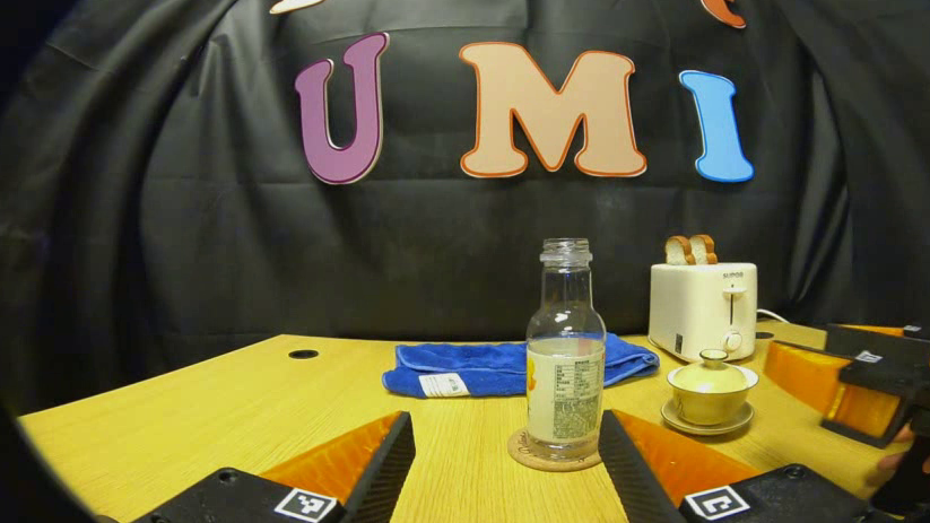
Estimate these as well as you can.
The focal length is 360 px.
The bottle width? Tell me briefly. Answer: 56mm wide.
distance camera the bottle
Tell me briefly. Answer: Somewhere near 235mm.
